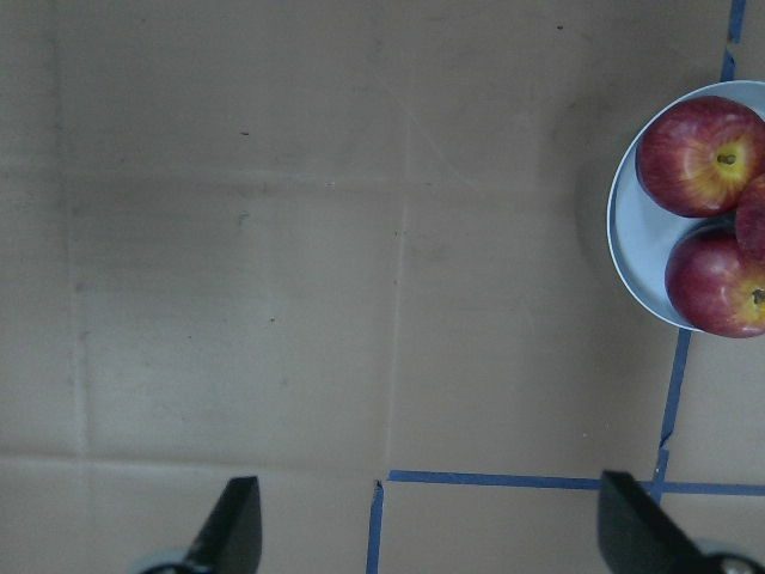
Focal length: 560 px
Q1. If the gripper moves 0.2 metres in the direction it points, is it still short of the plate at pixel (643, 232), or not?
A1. yes

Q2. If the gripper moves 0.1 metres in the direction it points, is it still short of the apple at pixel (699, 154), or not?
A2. yes

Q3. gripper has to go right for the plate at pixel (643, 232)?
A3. yes

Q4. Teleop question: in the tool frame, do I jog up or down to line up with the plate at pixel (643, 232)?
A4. up

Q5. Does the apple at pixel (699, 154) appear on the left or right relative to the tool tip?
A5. right

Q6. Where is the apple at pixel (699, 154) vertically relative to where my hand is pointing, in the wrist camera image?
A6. up by 0.119 metres

